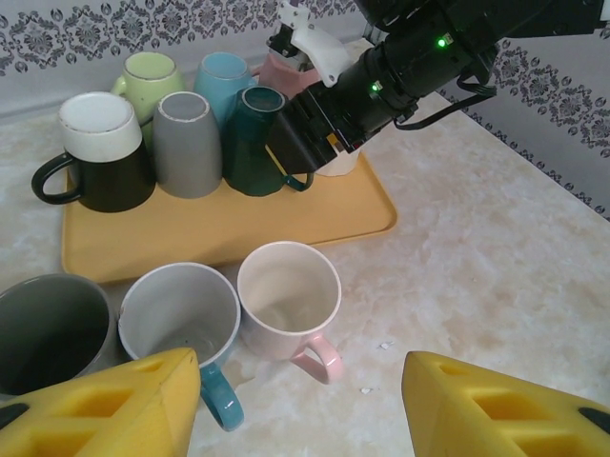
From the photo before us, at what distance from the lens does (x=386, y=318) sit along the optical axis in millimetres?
400

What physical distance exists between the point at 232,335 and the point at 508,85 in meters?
0.675

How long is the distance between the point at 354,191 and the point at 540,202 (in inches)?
11.69

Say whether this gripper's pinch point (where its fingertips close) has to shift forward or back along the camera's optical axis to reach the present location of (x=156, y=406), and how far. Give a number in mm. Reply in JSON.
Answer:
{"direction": "back", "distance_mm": 25}

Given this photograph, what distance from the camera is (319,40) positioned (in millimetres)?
320

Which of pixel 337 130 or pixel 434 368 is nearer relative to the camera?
pixel 434 368

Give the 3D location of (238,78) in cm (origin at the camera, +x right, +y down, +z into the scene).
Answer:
(-7.0, -17.8, 43.5)

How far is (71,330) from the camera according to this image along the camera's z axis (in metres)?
0.294

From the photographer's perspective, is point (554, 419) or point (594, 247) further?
point (594, 247)

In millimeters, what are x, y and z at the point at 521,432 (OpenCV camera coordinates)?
(35, 31, 58)

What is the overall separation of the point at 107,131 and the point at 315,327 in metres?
0.263

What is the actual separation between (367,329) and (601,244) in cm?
39.4

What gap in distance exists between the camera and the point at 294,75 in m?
0.452

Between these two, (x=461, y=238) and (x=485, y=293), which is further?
(x=461, y=238)

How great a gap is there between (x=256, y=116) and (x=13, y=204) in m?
0.282

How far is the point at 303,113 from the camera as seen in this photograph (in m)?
0.320

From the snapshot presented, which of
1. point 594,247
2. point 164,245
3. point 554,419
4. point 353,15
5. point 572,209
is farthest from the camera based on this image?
point 353,15

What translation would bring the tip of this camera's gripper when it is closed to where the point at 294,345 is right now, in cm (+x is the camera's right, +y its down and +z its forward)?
(-0.4, 5.2, 19.0)

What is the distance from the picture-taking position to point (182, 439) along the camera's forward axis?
0.272 ft

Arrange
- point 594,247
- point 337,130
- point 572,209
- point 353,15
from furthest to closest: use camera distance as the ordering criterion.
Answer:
point 353,15 → point 572,209 → point 594,247 → point 337,130

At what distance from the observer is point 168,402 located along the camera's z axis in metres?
0.074

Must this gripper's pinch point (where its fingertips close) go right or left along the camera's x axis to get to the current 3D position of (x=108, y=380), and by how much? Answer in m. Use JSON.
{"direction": "left", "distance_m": 0.038}

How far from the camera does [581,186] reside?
2.081 feet

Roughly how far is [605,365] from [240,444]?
0.402m

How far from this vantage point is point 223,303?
0.289 metres

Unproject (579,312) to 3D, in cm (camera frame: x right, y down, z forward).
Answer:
(33.8, 9.8, 44.7)

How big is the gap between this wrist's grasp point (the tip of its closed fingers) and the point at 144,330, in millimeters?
230
